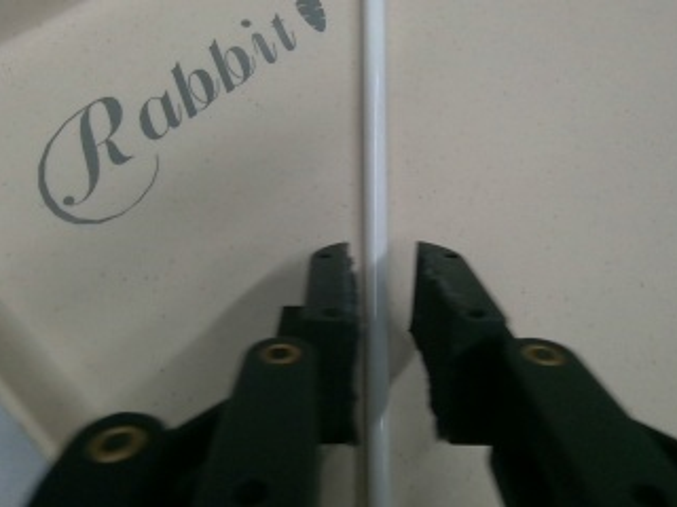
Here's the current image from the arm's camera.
> Which is closest to the camera between the point at x=568, y=269 and the point at x=26, y=419? Return JSON.
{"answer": "point at x=26, y=419"}
> Which lies at a shorter distance from the camera: the point at x=623, y=24 or the point at x=468, y=218? Return JSON.
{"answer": "point at x=468, y=218"}
> Would you say the point at x=436, y=123 sits under 200mm away from the camera? Return JSON.
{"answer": true}
> i need the depth for the point at x=43, y=220
Report lengths in mm. Return JSON.
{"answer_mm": 116}
> Where along the depth axis is the point at x=362, y=85, counting from the camera? Report lengths in mm. Return JSON.
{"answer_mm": 142}
> In three-dimensional space, how far apart are the point at x=26, y=419 and the point at x=436, y=123? Report lengths in mm. Return JSON.
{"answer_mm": 128}
> Please determine how far apart the point at x=468, y=218 and the point at x=362, y=85 are. Report lengths in mm. Return JSON.
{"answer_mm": 53}
